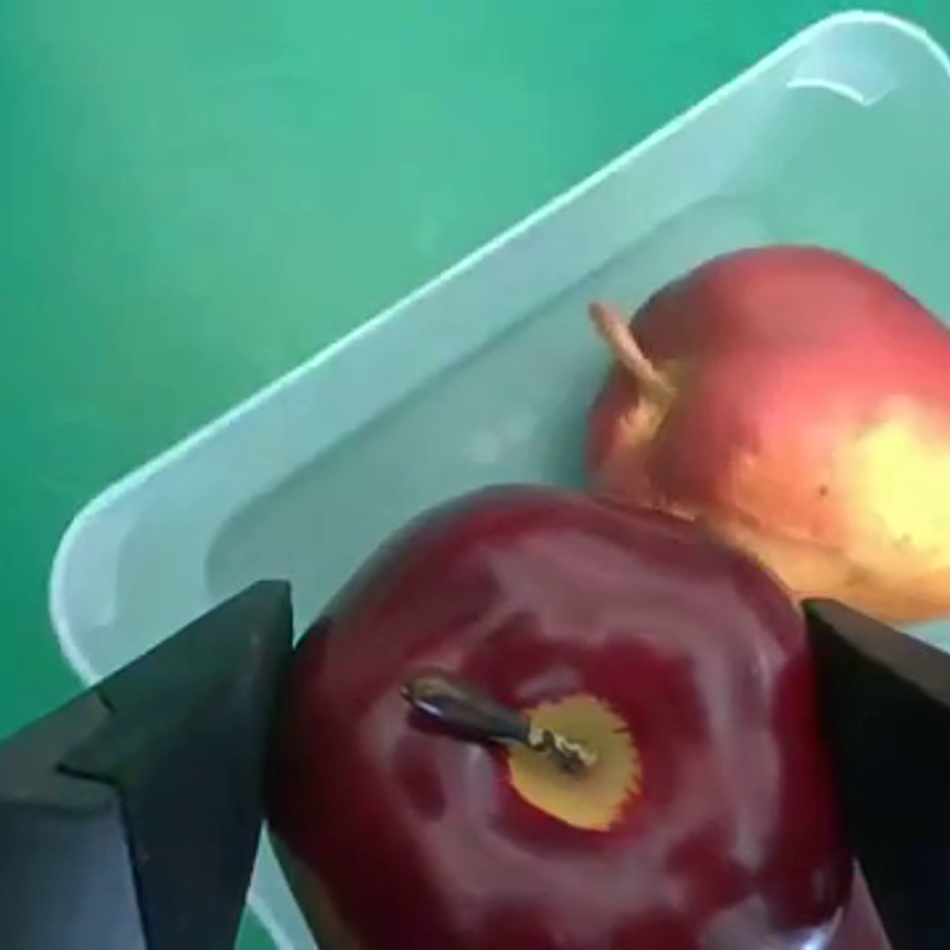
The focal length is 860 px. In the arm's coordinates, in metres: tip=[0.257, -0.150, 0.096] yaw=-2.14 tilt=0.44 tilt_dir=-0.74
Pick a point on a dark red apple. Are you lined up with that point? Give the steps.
Dark red apple: pixel (547, 727)
Going straight down, the gripper lands at: (563, 624)
Gap right in the image ≈ -0.007 m
Gap up in the image ≈ -0.007 m
Image right, in the arm's axes = (cos(yaw), sin(yaw)) = (cos(-2.14), sin(-2.14)) = (-0.539, -0.842)
Image up, in the arm's axes = (-sin(yaw), cos(yaw)) = (0.842, -0.539)
Move = gap right * image right + gap up * image up = -0.007 * (-0.539, -0.842) + (-0.007) * (0.842, -0.539) = (-0.002, 0.010) m
Goal = tip + move = (0.257, -0.150) + (-0.002, 0.010) = (0.255, -0.140) m
Length of the move = sqrt((-0.002)^2 + 0.010^2) = 0.010 m
Lined up (within 0.02 m)? 0.010 < 0.02, so yes
